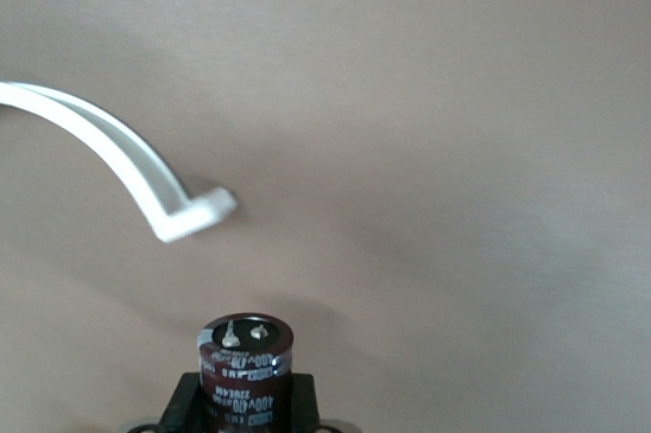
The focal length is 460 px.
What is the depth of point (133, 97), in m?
0.185
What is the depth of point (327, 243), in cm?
19.5
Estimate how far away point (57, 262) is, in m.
0.208
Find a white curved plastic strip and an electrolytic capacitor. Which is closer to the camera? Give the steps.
White curved plastic strip: at (117, 150), depth ≈ 16.7 cm
Electrolytic capacitor: at (245, 384), depth ≈ 13.5 cm
Comparison: 13.5 < 16.7
Closer to the camera: electrolytic capacitor
